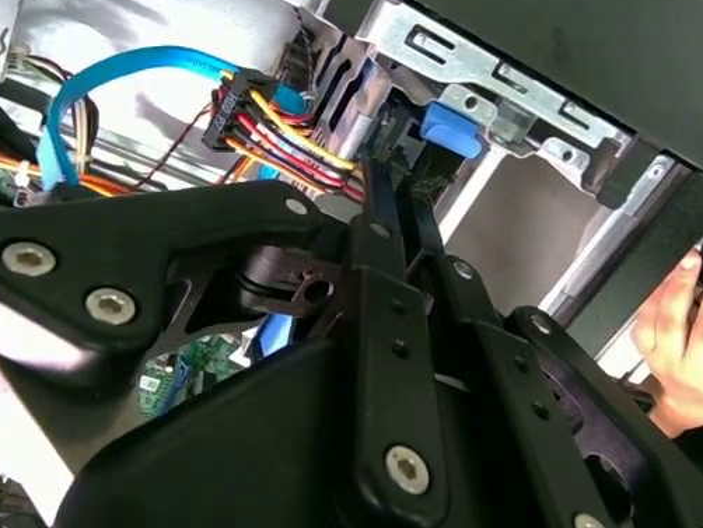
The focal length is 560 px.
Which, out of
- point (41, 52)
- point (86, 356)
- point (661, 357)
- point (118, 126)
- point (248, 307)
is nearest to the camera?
point (86, 356)

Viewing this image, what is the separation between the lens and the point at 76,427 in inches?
2.60

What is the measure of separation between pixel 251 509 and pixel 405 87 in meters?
0.123

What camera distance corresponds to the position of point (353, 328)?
0.087 metres

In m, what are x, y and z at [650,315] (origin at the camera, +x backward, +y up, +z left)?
(-0.412, -0.038, -0.221)

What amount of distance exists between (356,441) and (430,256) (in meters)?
0.070

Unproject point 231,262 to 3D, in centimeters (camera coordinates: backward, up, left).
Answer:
(-10.2, 0.0, 2.2)

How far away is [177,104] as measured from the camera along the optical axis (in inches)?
11.53

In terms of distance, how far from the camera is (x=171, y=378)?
0.367m

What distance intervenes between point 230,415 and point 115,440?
1.3 centimetres

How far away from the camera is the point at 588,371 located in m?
0.109

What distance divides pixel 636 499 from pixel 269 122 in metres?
0.119

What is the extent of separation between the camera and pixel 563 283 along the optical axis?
17.7 centimetres

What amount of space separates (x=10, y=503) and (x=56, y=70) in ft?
0.950

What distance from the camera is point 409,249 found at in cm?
13.4

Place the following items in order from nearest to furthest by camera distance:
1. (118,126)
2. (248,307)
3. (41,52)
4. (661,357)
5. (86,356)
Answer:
(86,356) < (248,307) < (41,52) < (118,126) < (661,357)

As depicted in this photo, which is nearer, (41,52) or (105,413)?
(105,413)

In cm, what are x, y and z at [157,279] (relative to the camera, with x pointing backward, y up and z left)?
(-7.7, -0.2, 2.7)

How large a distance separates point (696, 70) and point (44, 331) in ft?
0.506

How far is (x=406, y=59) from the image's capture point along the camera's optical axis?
0.130 metres

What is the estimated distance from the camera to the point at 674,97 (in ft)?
0.463

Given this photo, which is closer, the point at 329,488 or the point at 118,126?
the point at 329,488

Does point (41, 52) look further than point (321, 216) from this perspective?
Yes
